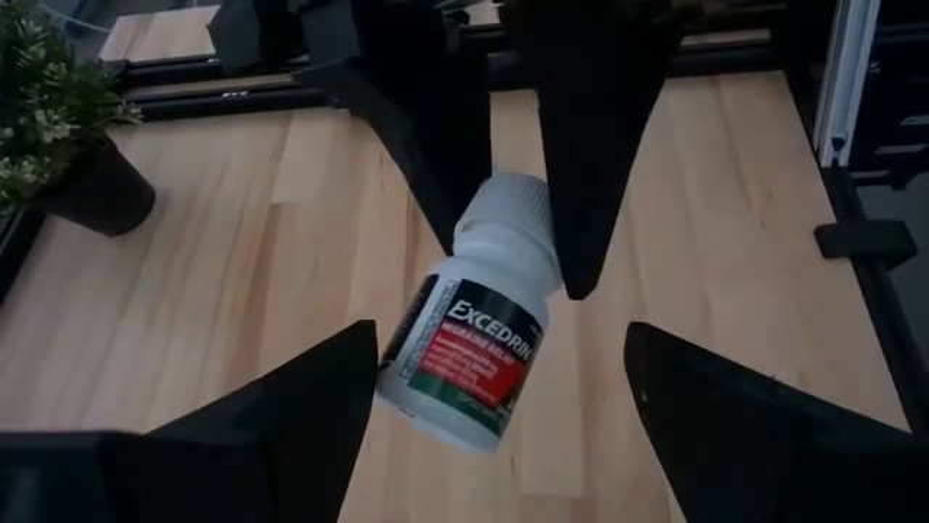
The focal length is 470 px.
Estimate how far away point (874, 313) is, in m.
0.326
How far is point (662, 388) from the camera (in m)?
0.091
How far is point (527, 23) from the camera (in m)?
0.094
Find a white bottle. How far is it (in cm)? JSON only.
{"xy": [466, 342], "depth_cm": 10.8}
